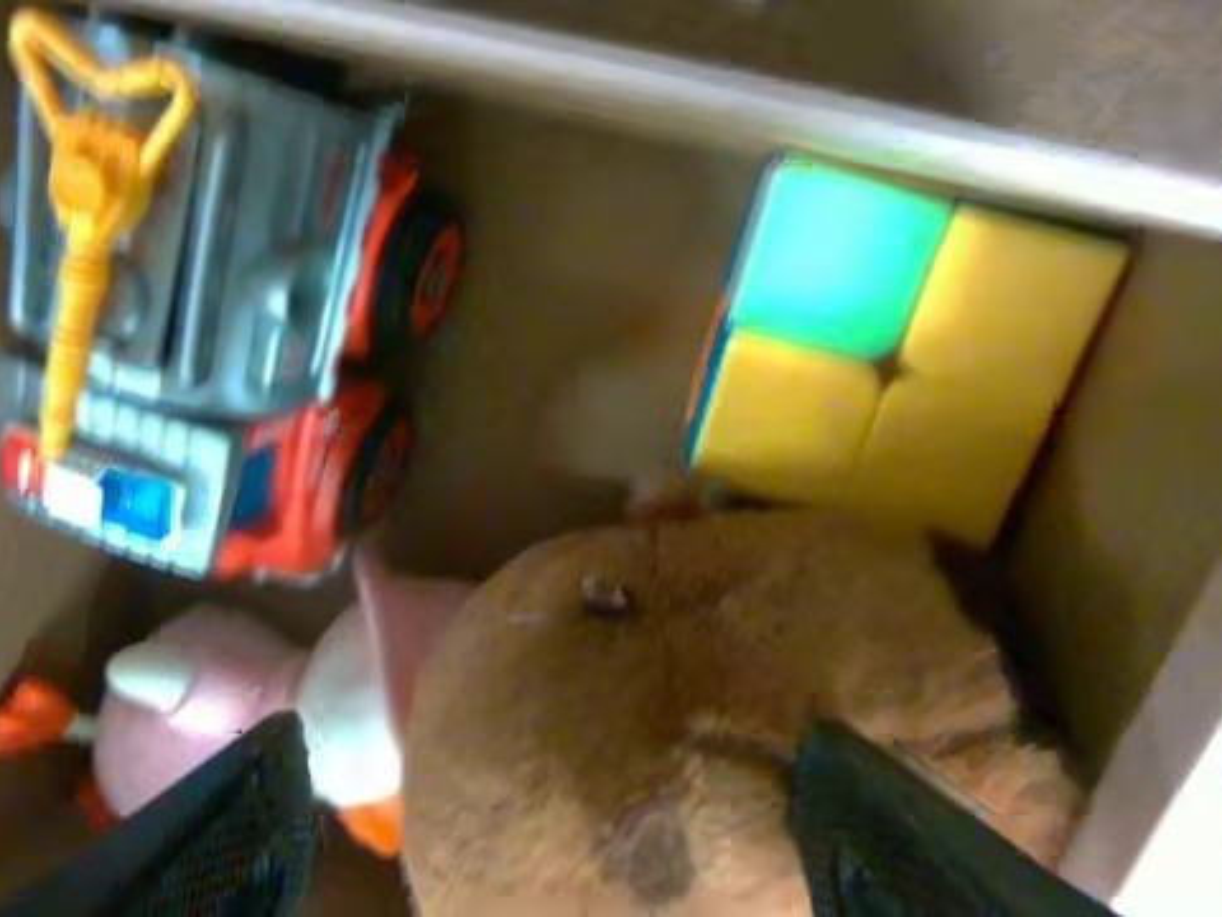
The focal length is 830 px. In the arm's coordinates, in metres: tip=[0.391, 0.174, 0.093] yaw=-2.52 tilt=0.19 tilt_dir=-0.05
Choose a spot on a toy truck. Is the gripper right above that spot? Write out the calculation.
Toy truck: at (238, 240)
Going straight down, the gripper lands at: (565, 730)
Offset right in the image: about -0.052 m
Offset up in the image: about 0.056 m
Image right, in the arm's axes = (cos(yaw), sin(yaw)) = (cos(-2.52), sin(-2.52)) = (-0.813, -0.582)
Image up, in the arm's axes = (-sin(yaw), cos(yaw)) = (0.582, -0.813)
Move = offset right * image right + offset up * image up = -0.052 * (-0.813, -0.582) + 0.056 * (0.582, -0.813) = (0.075, -0.015) m
Goal = tip + move = (0.391, 0.174) + (0.075, -0.015) = (0.466, 0.159) m
Distance to move = sqrt(0.075^2 + (-0.015)^2) = 0.076 m
Lined up (within 0.02 m)? 0.076 >= 0.02, so no
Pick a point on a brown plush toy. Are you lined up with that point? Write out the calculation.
Brown plush toy: at (650, 653)
Going straight down, the gripper lands at: (565, 730)
Offset right in the image: about 0.009 m
Offset up in the image: about 0.006 m
Image right, in the arm's axes = (cos(yaw), sin(yaw)) = (cos(-2.52), sin(-2.52)) = (-0.813, -0.582)
Image up, in the arm's axes = (-sin(yaw), cos(yaw)) = (0.582, -0.813)
Move = offset right * image right + offset up * image up = 0.009 * (-0.813, -0.582) + 0.006 * (0.582, -0.813) = (-0.004, -0.010) m
Goal = tip + move = (0.391, 0.174) + (-0.004, -0.010) = (0.387, 0.164) m
Distance to move = sqrt((-0.004)^2 + (-0.010)^2) = 0.011 m
Lined up (within 0.02 m)? 0.011 < 0.02, so yes
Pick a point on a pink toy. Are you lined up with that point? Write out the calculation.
Pink toy: at (215, 673)
Going straight down, the gripper lands at: (565, 730)
Offset right in the image: about -0.085 m
Offset up in the image: about -0.036 m, ignoring height (the point only appears above the landing spot because of the viewpoint)
Image right, in the arm's axes = (cos(yaw), sin(yaw)) = (cos(-2.52), sin(-2.52)) = (-0.813, -0.582)
Image up, in the arm's axes = (-sin(yaw), cos(yaw)) = (0.582, -0.813)
Move = offset right * image right + offset up * image up = -0.085 * (-0.813, -0.582) + (-0.036) * (0.582, -0.813) = (0.048, 0.079) m
Goal = tip + move = (0.391, 0.174) + (0.048, 0.079) = (0.439, 0.253) m
Distance to move = sqrt(0.048^2 + 0.079^2) = 0.092 m
Lined up (within 0.02 m)? 0.092 >= 0.02, so no
